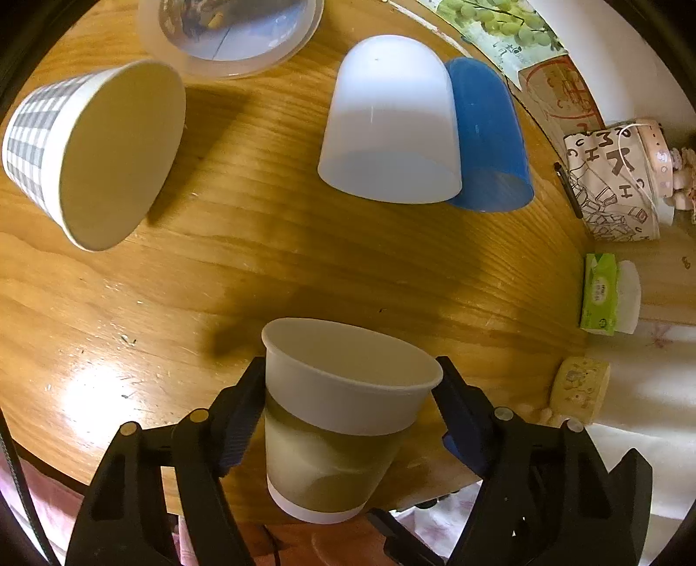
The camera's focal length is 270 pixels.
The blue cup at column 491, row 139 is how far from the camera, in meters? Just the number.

0.109

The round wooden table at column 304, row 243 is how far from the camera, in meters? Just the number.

0.129

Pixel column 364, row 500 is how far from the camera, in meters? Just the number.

0.090

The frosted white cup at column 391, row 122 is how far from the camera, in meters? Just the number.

0.087

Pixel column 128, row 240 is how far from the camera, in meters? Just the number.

0.091

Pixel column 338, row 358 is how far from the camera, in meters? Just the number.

0.089

